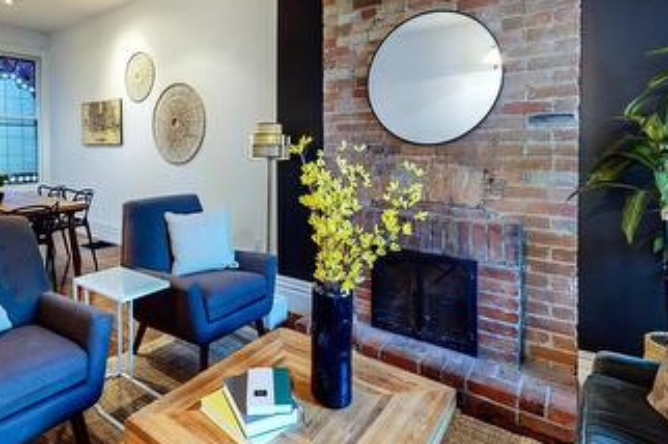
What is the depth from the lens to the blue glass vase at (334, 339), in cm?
141.2
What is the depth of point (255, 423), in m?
1.299
